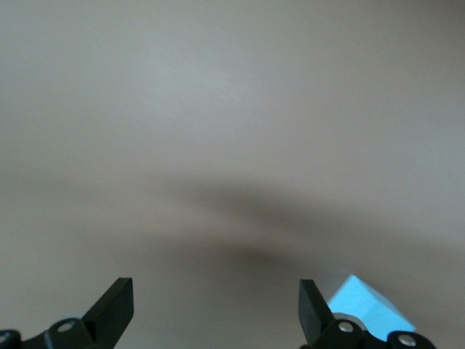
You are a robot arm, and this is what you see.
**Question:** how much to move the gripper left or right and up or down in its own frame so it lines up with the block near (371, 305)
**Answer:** right by 18.0cm; down by 11.2cm

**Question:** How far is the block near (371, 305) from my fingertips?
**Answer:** 27.5cm

